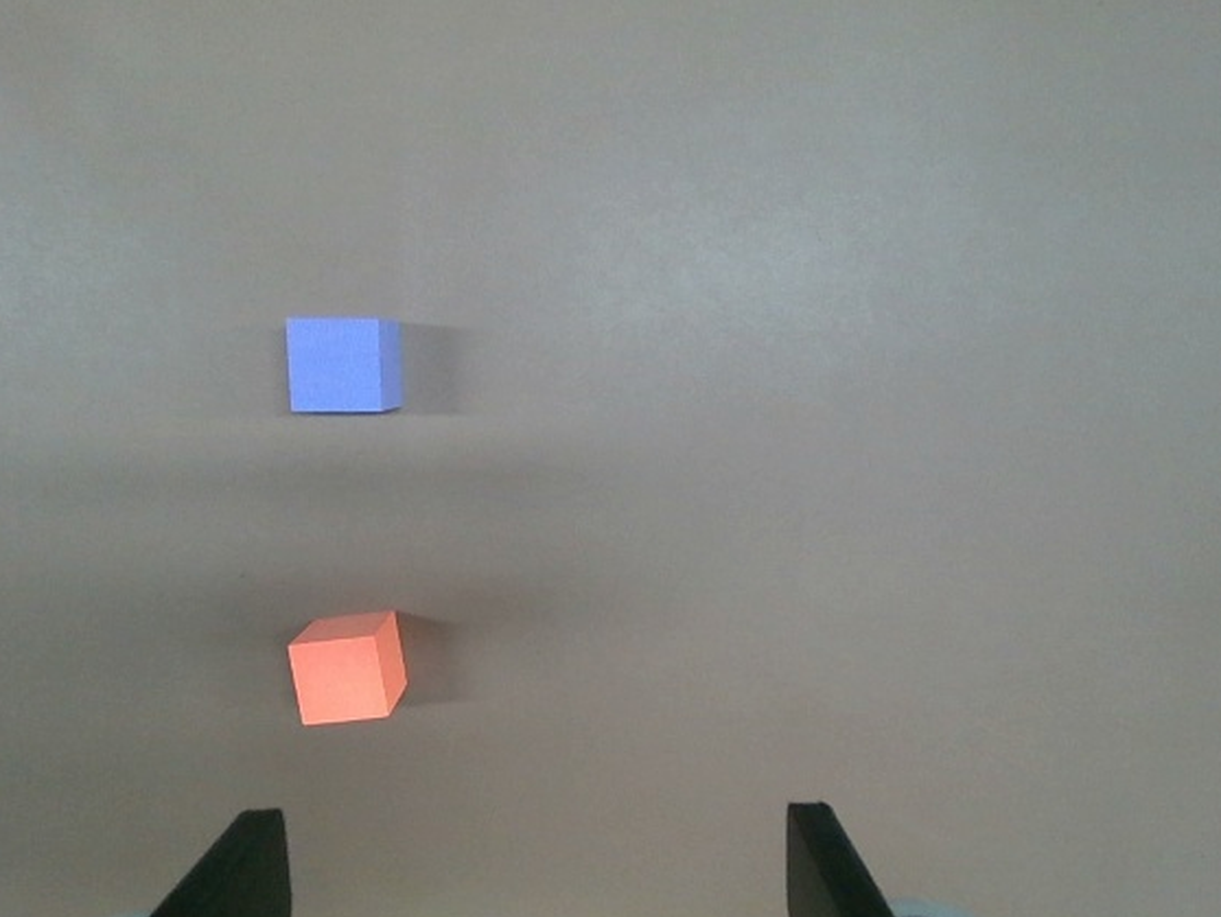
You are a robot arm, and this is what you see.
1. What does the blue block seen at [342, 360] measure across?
7.0 centimetres.
